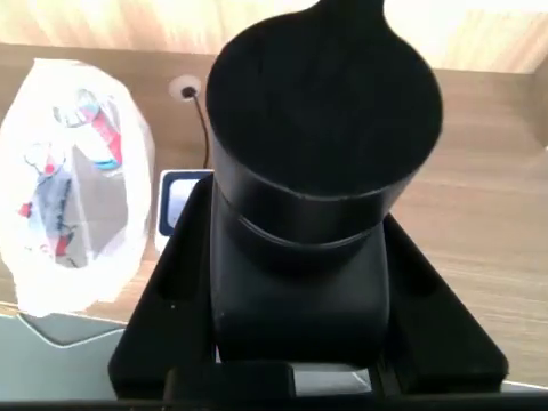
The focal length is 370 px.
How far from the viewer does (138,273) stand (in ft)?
1.693

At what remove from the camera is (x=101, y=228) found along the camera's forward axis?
20.86 inches

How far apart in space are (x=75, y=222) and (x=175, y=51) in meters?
0.341

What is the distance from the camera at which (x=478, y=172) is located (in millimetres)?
588

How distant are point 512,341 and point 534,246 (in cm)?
14.0

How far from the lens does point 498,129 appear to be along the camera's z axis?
2.030 ft

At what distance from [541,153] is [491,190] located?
0.109 meters

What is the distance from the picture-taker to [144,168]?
492mm

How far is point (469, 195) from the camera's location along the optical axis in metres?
0.571

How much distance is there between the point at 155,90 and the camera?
0.643 meters

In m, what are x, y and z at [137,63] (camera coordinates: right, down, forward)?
(-0.250, -0.260, 0.664)

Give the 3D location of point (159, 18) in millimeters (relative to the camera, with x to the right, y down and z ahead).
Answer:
(-187, -305, 593)

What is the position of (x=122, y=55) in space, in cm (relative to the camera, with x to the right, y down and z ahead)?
(-28.0, -27.8, 66.9)

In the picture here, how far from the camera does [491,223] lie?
0.554 m

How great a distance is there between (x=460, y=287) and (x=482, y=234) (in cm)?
8.6

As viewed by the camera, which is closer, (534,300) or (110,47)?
(534,300)

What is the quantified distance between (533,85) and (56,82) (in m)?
0.745

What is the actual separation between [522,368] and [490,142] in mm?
327

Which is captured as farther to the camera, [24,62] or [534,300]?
[24,62]

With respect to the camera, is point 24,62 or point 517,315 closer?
point 517,315

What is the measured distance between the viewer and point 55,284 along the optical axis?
403mm
